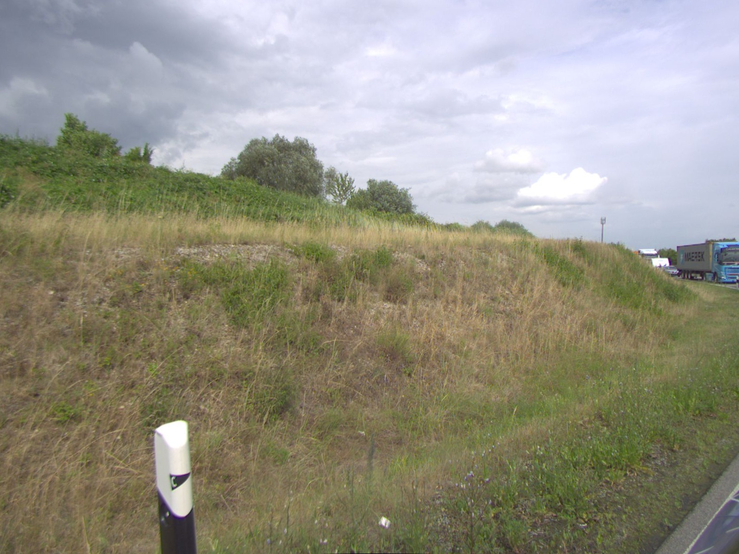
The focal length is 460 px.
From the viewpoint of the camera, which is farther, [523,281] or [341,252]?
[523,281]

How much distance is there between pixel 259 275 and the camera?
22.7 ft

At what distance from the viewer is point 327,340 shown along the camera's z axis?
20.2ft

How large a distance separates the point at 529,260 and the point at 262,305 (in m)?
10.3

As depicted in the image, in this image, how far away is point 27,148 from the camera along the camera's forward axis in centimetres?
1839

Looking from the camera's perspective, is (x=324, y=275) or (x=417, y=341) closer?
(x=417, y=341)

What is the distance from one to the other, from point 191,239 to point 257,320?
97.2 inches

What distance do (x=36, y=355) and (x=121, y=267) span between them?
182cm

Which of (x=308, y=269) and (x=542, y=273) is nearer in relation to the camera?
(x=308, y=269)

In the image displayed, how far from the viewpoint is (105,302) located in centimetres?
555

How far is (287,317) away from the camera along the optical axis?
6.43 metres

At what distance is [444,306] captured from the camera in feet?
29.1

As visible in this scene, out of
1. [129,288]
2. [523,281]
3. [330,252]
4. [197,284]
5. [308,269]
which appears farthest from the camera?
[523,281]

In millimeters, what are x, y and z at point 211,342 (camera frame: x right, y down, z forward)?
(-1939, 771, 5685)

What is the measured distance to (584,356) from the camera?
9.05 m

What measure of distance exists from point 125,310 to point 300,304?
2329 millimetres

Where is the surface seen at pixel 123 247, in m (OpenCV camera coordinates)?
(-3.62, -0.42, 6.80)

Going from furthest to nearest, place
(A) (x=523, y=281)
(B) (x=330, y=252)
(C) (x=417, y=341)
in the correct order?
(A) (x=523, y=281) > (B) (x=330, y=252) > (C) (x=417, y=341)

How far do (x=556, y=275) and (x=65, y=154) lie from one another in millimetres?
19410

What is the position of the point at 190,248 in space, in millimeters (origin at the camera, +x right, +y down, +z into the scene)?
(-2859, -443, 7389)

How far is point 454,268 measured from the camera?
34.8 ft

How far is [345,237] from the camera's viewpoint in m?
9.96

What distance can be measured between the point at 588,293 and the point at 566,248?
707cm
